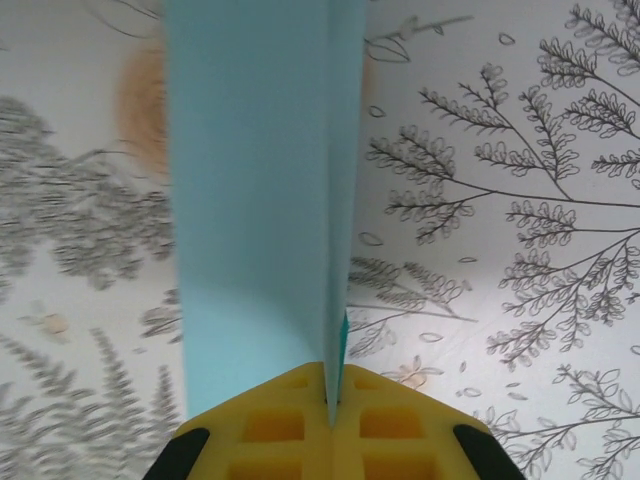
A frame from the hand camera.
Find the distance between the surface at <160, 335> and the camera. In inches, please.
The surface at <160, 335> sits about 5.4 inches away.
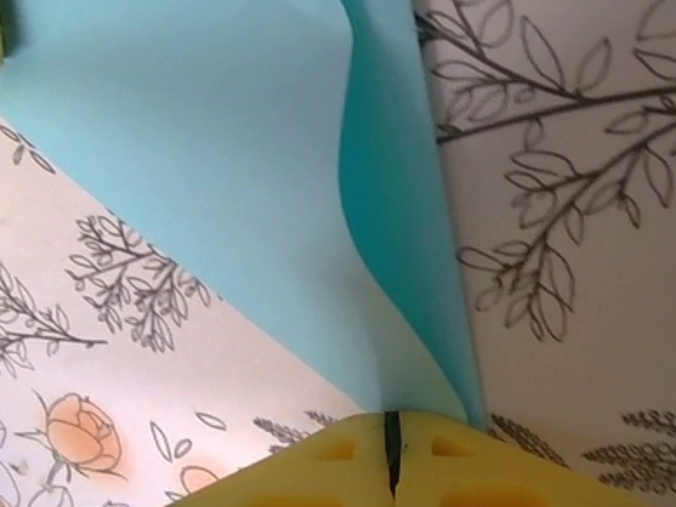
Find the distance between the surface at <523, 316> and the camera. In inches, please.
The surface at <523, 316> sits about 3.2 inches away.
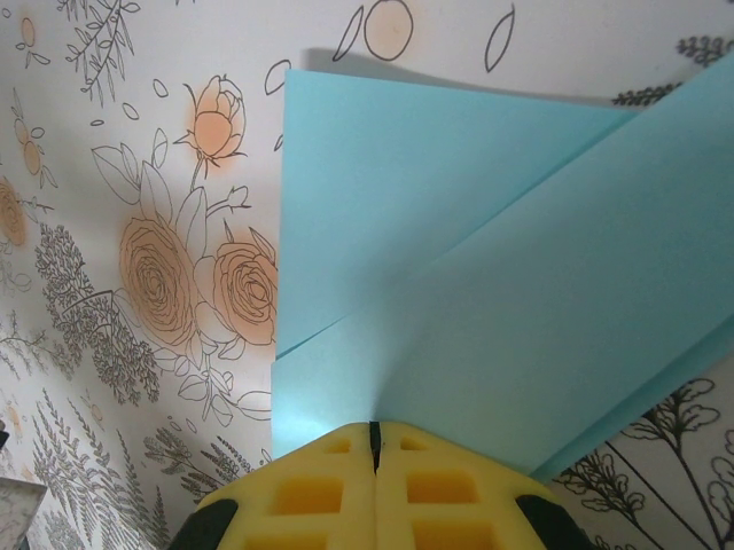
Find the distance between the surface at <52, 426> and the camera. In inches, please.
The surface at <52, 426> sits about 8.8 inches away.
